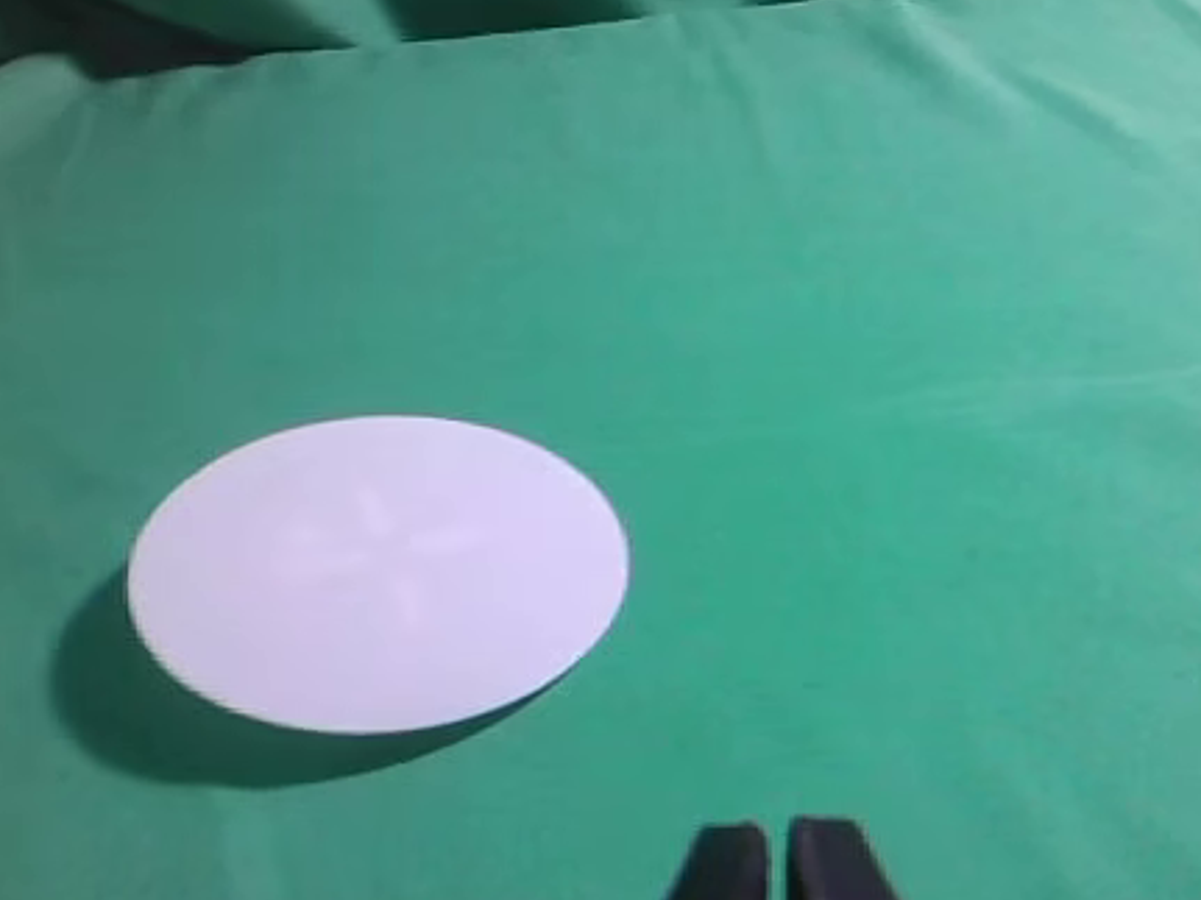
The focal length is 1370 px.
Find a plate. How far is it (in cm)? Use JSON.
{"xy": [383, 572], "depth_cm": 33.8}
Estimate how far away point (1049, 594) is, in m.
0.333
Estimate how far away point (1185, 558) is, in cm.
34.2
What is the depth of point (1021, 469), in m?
0.373
